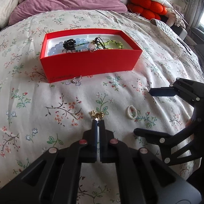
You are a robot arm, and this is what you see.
Q1. Identify whichever of the red box at pixel 91,63 and pixel 69,24 lies farther from the camera.
A1. Pixel 69,24

Q2. What's the distance to pixel 52,79 from the camera position? Give it in m.
A2. 0.146 m

Q3. closer one? pixel 92,19 / the small gold ornament at pixel 96,114
A3. The small gold ornament at pixel 96,114

Q4. I want to know how far pixel 56,66 is from the camera. Give it in m.
A4. 0.128 m

Q5. please estimate depth for pixel 47,110
Give it in m.
A5. 0.125 m

Q6. I want to know how far the small gold ornament at pixel 96,114 is from the red box at pixel 91,63. Give it in m.
A6. 0.083 m

